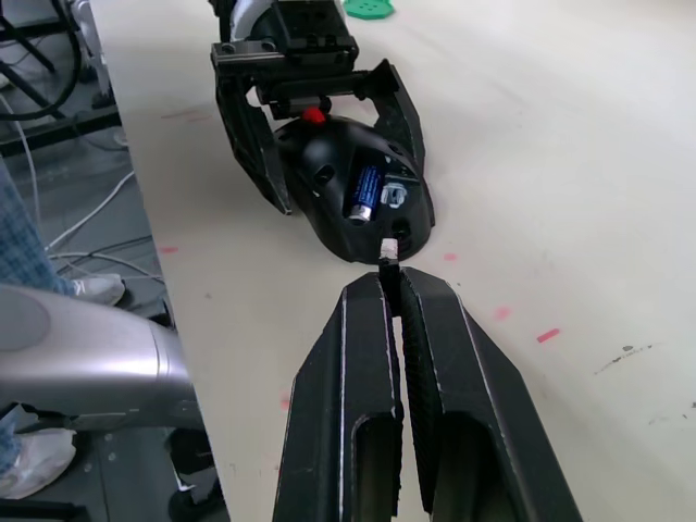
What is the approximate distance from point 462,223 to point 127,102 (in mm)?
241

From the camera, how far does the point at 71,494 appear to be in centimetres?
79.1

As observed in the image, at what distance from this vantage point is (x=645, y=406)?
0.154m

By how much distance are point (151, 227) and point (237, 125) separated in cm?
6.5

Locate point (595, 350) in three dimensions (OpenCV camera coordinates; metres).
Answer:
(0.097, 0.036, 0.168)

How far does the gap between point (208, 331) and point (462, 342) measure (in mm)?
128

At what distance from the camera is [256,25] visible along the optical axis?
213 mm

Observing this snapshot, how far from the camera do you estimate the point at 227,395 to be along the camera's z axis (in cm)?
15.4

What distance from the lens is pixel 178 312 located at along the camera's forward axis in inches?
6.96

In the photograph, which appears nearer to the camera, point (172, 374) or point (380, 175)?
point (380, 175)

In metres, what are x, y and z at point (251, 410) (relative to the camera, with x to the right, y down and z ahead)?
(-0.035, 0.053, 0.151)

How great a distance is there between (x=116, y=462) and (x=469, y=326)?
97.1 centimetres

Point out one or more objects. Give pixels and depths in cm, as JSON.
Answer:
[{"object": "receiver", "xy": [387, 252], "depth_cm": 11.2}, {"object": "battery", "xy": [364, 188], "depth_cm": 19.4}]

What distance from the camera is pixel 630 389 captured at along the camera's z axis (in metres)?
0.158

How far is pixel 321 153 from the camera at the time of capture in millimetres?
201

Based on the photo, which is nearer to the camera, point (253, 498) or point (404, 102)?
point (253, 498)

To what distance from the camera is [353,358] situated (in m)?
0.066
